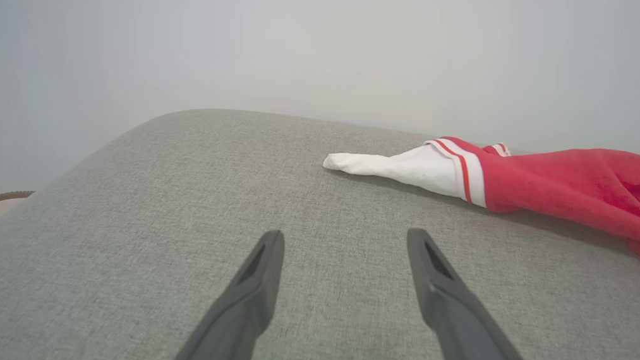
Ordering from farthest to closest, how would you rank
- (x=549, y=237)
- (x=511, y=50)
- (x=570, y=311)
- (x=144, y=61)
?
(x=144, y=61), (x=511, y=50), (x=549, y=237), (x=570, y=311)

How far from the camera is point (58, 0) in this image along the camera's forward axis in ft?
1.950

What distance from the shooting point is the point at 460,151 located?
0.788 feet

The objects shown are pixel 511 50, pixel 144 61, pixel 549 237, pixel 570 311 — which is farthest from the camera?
pixel 144 61

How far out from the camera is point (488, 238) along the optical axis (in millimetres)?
212

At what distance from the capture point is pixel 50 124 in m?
0.736

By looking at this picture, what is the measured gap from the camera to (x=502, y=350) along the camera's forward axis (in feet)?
0.184

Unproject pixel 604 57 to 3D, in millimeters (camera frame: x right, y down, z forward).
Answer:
(448, -198, 450)

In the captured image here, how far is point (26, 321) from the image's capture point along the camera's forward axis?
0.174 metres

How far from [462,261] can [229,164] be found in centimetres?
21.9

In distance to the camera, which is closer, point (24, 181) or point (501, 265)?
point (501, 265)

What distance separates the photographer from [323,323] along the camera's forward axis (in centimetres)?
16.4

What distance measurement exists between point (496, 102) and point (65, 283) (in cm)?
60.4

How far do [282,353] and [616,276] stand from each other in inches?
8.88

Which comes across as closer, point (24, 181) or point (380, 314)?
point (380, 314)

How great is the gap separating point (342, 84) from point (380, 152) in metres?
0.291

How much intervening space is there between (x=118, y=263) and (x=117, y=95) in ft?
1.932

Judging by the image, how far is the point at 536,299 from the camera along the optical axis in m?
0.170

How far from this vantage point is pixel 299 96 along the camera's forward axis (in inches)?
23.66

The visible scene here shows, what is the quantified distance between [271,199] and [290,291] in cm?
9.0

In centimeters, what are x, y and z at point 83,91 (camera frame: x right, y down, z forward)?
(-47.9, -17.8, 67.9)

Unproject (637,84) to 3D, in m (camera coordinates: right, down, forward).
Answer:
(0.520, -0.162, 0.455)
